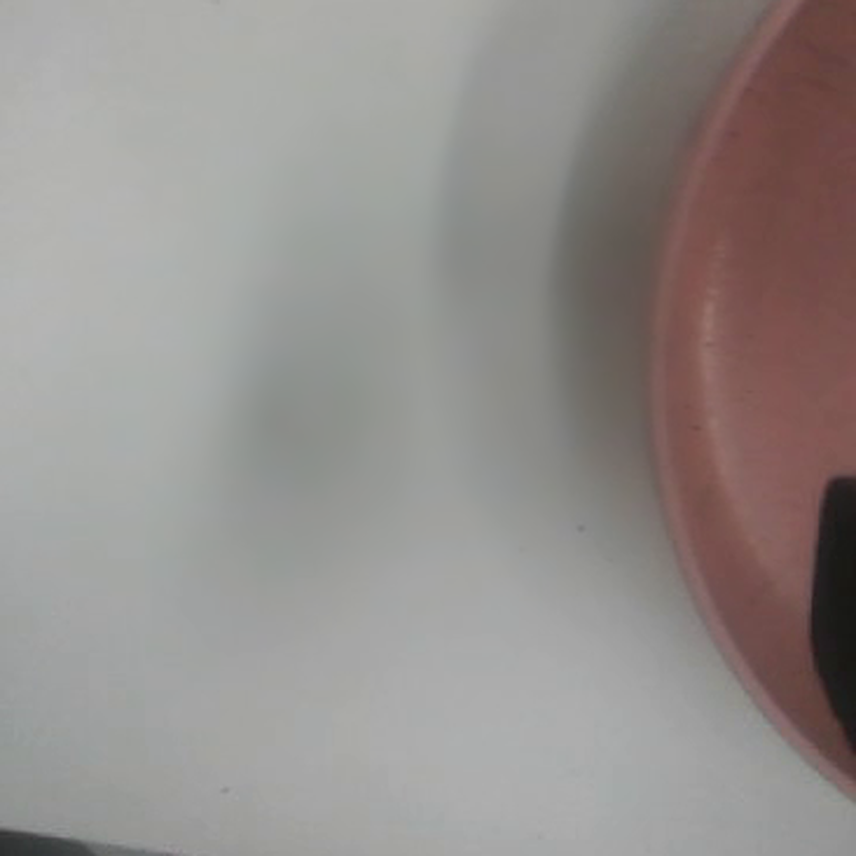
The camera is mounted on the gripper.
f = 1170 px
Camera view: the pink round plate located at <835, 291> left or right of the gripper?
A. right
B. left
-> A. right
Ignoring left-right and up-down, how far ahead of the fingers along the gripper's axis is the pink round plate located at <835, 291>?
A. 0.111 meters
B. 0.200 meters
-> A. 0.111 meters
